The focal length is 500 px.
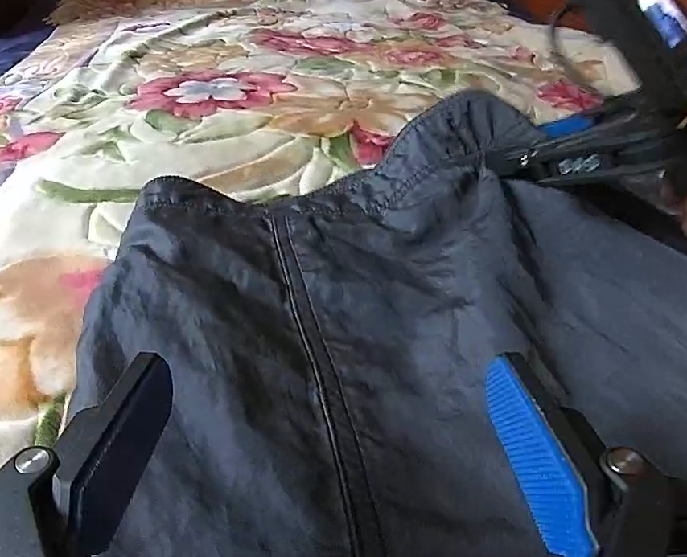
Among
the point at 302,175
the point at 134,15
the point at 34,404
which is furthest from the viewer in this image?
the point at 134,15

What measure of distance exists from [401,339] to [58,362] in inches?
6.71

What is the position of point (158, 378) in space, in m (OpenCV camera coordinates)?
(-0.042, 0.023, 0.107)

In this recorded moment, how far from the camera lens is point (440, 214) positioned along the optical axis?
0.26 meters

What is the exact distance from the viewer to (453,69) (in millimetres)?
747

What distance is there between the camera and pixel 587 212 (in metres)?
0.24

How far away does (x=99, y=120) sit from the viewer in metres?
0.48

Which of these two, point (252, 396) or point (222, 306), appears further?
point (222, 306)

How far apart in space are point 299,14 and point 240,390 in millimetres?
1134

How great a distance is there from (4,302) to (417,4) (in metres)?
1.41

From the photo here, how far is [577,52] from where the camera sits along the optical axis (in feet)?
2.90

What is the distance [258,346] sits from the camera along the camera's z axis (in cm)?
19.0

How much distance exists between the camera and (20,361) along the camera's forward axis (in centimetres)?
21.9

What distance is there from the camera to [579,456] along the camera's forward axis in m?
0.08

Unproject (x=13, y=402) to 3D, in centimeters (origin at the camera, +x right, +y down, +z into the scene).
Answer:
(-15.8, 6.3, 19.8)

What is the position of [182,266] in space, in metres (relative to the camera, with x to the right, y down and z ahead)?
(-0.073, -0.005, 0.219)

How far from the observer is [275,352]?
19.0 centimetres

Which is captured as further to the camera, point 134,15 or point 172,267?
point 134,15

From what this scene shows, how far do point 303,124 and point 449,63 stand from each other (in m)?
0.42

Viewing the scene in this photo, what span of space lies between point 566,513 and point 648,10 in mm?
223

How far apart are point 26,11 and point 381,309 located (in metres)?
1.35

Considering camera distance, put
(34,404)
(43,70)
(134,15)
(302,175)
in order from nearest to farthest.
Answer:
(34,404) < (302,175) < (43,70) < (134,15)

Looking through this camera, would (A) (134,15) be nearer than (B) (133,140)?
No
